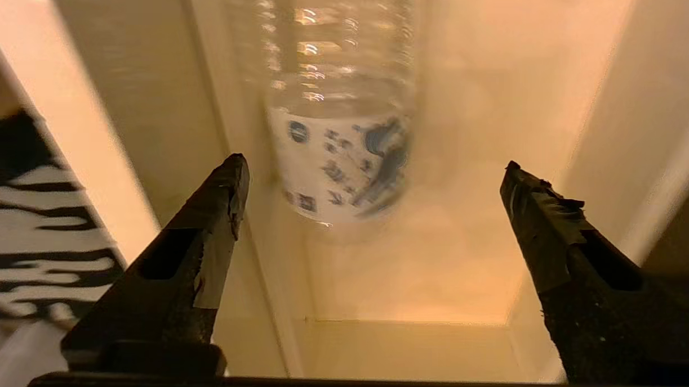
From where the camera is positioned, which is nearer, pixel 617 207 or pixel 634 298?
pixel 634 298

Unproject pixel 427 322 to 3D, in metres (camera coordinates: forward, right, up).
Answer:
(0.332, 0.076, -0.118)

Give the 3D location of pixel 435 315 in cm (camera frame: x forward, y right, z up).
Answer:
(32.7, 8.2, -11.0)

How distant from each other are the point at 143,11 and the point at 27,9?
0.032 m

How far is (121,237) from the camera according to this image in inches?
4.35

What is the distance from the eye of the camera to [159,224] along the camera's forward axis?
4.31 inches

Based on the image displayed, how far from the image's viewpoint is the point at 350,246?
277mm

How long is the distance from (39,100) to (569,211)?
0.449ft

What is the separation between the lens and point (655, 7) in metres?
0.161

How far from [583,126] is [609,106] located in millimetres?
21

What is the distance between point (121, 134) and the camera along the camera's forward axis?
9.3 cm

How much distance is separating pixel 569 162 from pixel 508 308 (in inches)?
5.92

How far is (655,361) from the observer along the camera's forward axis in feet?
0.197

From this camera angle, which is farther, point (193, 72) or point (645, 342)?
point (193, 72)

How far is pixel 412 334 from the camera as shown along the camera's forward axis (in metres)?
0.325

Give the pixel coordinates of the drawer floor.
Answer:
(460, 241)

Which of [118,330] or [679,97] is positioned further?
[679,97]

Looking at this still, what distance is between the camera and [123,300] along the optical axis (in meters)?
0.067

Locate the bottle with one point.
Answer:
(342, 129)
